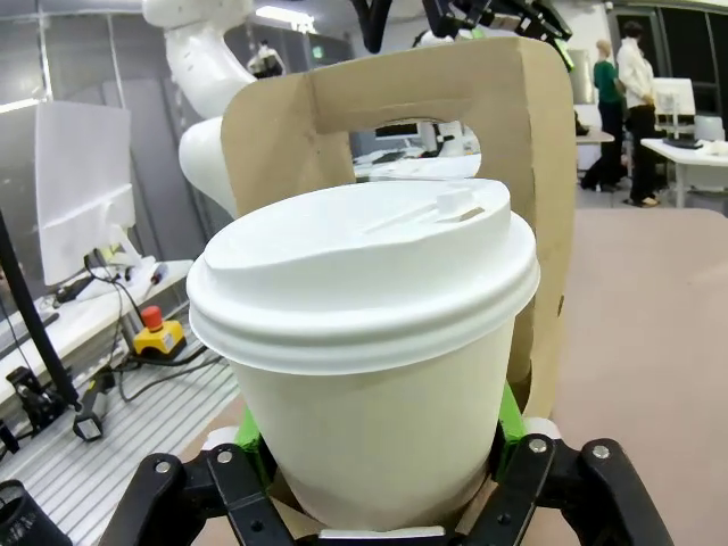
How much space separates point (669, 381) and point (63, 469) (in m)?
0.753

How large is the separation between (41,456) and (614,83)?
4.768 m

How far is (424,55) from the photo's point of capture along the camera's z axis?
127mm

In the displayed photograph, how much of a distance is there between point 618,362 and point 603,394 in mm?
44

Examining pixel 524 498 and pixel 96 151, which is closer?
pixel 524 498

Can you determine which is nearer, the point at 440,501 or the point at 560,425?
the point at 440,501

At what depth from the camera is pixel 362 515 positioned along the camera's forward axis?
0.098 meters

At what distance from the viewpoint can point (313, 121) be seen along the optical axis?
0.549 feet

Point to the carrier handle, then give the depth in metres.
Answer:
[398,91], 0.140 metres

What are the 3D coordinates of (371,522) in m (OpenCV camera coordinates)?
(0.002, 0.065, 0.100)

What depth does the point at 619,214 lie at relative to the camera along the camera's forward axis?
613 mm

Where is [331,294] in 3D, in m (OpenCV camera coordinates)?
(-0.006, 0.002, 0.069)

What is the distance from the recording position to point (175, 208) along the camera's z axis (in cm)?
316.5

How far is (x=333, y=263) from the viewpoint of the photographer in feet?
0.221

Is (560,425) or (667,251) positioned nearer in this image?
(560,425)

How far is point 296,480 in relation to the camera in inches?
3.97

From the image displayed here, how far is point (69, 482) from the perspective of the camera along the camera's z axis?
43.4 centimetres

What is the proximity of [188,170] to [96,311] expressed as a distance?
460mm

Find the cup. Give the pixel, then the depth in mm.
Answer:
(364, 342), 67 mm
